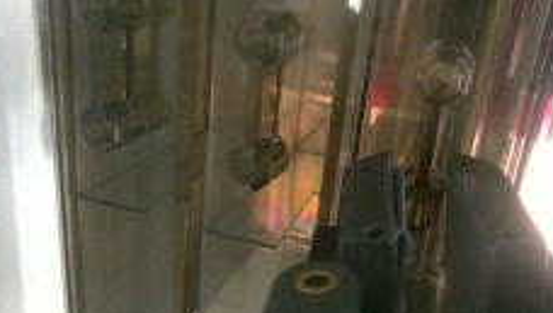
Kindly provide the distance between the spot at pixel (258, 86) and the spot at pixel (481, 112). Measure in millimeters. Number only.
38
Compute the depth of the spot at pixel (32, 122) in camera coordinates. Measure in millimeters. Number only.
123
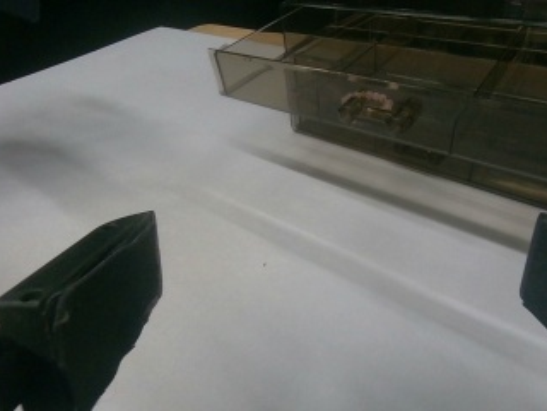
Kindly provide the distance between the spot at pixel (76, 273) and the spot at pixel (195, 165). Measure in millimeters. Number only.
248
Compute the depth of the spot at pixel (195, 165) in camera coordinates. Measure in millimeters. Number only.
308
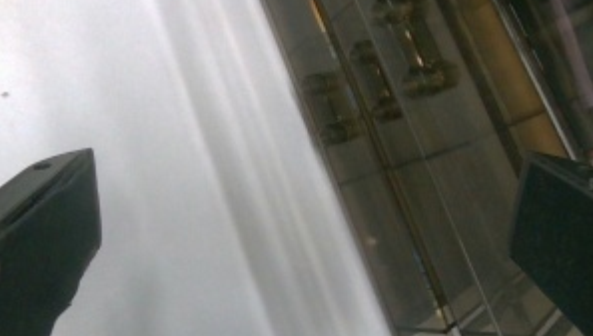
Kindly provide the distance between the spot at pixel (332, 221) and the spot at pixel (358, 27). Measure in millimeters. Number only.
91
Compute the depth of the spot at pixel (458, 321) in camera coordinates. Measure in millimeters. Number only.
185
